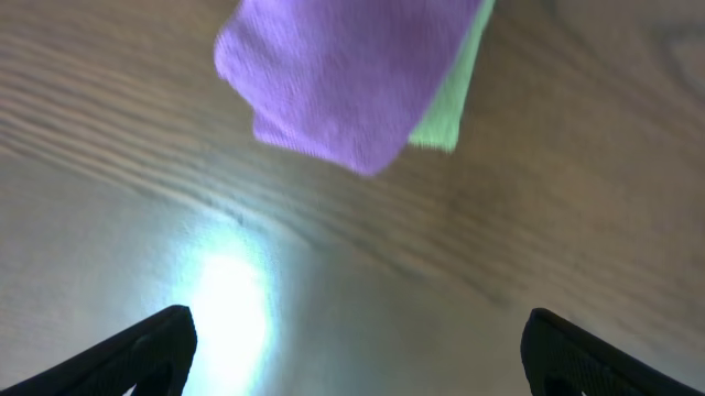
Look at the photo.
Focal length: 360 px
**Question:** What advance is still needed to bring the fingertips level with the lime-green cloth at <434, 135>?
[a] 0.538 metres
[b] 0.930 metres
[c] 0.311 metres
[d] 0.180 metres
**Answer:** d

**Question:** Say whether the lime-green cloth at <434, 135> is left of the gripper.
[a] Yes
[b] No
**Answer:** b

